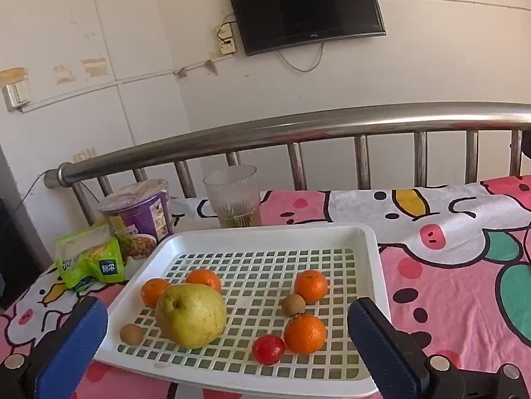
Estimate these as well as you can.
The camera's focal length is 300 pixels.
Of the red tomato at (268, 348) and the big yellow pear, which object has the smaller physical size? -> the red tomato
Keeping the big yellow pear where it is, which way must the brown fruit at (292, 306) be moved to reach it, right or left? -> left
On screen, relative to the red tomato at (268, 348), is the white slotted tray at (257, 263) up or down? -> up
If the white slotted tray at (257, 263) were pushed to the big yellow pear, would it move closer to the viewer or farther from the viewer? -> closer
Would carrying the red tomato at (268, 348) to the white slotted tray at (257, 263) move it farther from the camera or closer to the camera? -> farther
